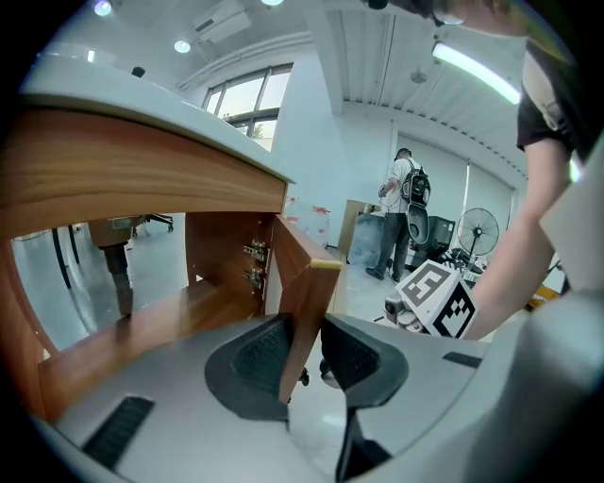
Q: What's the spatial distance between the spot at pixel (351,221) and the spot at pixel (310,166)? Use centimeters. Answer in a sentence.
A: The actual distance between the spot at pixel (351,221) and the spot at pixel (310,166) is close to 128.9 cm.
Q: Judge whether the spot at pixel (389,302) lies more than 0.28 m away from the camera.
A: No
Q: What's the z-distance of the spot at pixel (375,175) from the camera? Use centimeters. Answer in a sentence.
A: The spot at pixel (375,175) has a depth from the camera of 223.3 cm.
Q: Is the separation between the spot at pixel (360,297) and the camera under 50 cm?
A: No
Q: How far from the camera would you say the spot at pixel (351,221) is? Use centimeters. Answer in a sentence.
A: The spot at pixel (351,221) appears at a camera distance of 246.0 cm.
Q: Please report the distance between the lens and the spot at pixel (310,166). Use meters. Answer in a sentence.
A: In camera coordinates, the spot at pixel (310,166) has a depth of 2.524 m.
